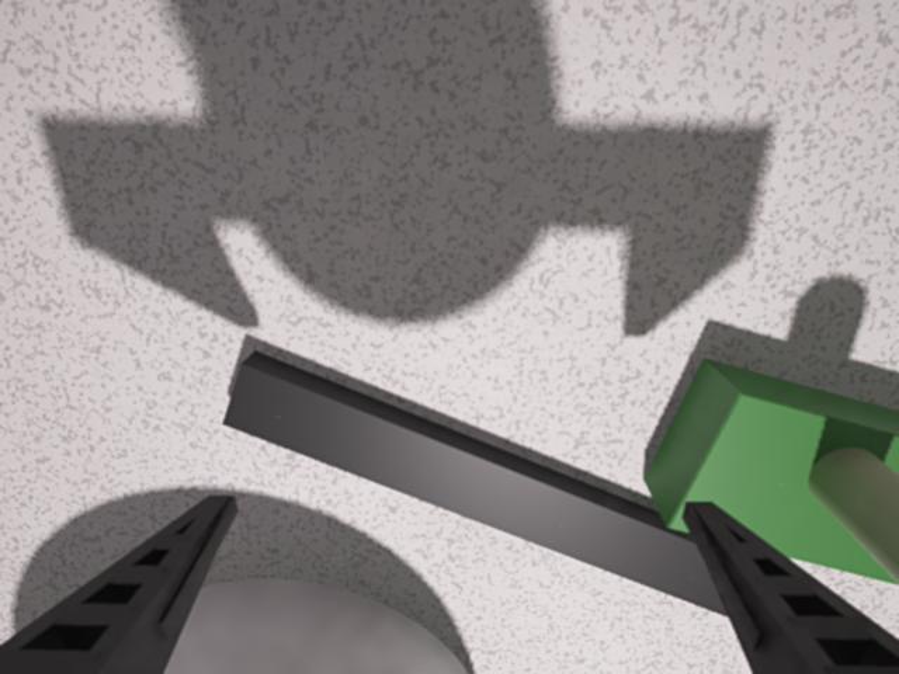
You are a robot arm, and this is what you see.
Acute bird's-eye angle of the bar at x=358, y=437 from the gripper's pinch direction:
24 degrees
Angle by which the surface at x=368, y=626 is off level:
85 degrees
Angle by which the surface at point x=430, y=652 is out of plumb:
6 degrees
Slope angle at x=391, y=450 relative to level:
0 degrees
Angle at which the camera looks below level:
69 degrees
